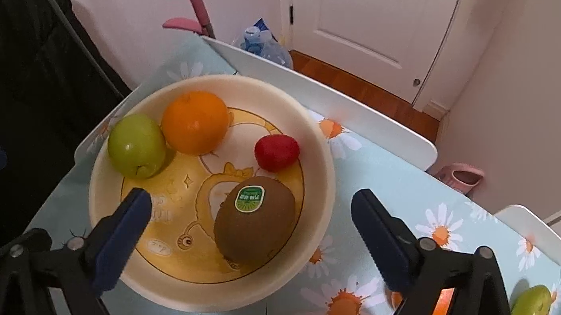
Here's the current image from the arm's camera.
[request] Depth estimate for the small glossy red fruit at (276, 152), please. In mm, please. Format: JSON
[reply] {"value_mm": 183}
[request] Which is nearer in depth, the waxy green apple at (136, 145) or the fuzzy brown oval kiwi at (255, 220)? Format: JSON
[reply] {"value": "fuzzy brown oval kiwi"}
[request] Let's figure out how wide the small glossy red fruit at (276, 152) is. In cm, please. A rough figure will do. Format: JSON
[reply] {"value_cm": 3}
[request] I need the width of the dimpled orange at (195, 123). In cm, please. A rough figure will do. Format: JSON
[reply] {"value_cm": 6}
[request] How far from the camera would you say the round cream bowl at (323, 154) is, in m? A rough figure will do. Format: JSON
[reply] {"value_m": 0.17}
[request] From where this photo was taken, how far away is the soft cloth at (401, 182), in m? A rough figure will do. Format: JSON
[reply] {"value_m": 0.18}
